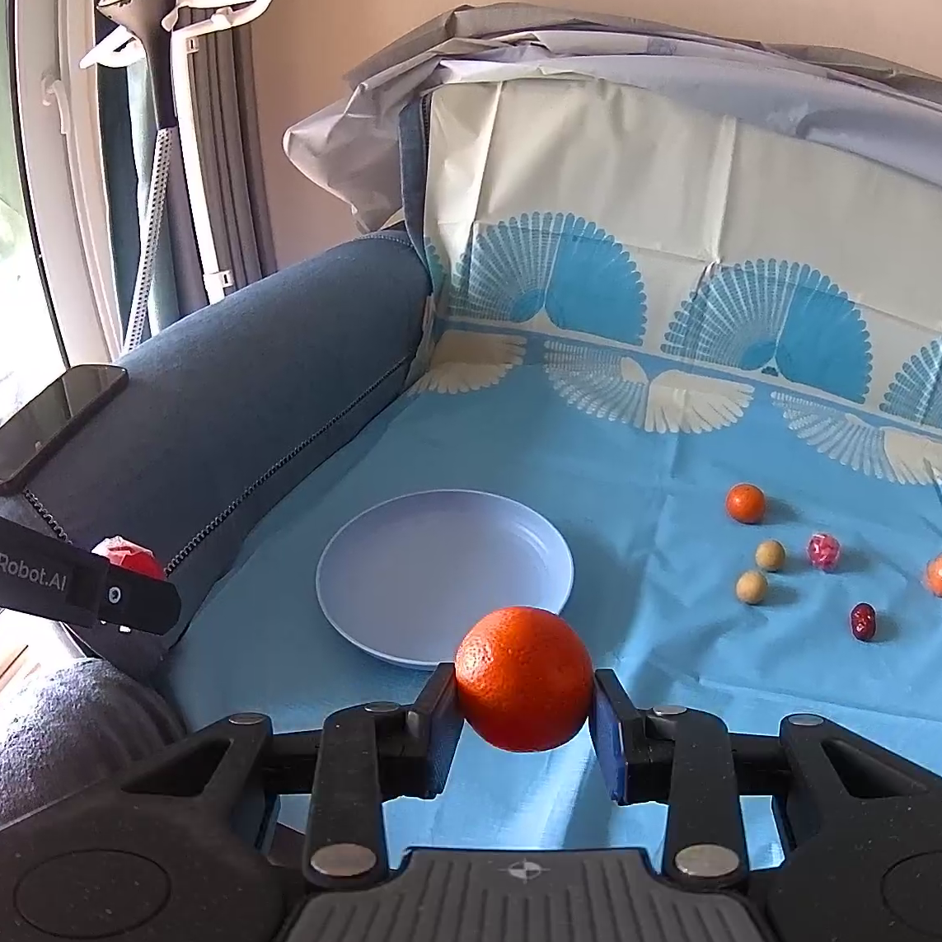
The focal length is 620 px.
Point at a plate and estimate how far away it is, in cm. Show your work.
Position in the image: (415, 569)
Edges: (329, 620), (549, 522)
Span in the image = √((549 - 329)² + (620 - 522)²) = 241 px
True span ≈ 19.5 cm
Distance = focal length · true span / span in the image = 620 · 19.5 / 241 = 50.2 cm
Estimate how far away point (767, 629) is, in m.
0.454
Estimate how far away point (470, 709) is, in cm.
12.5
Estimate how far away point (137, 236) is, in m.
0.807
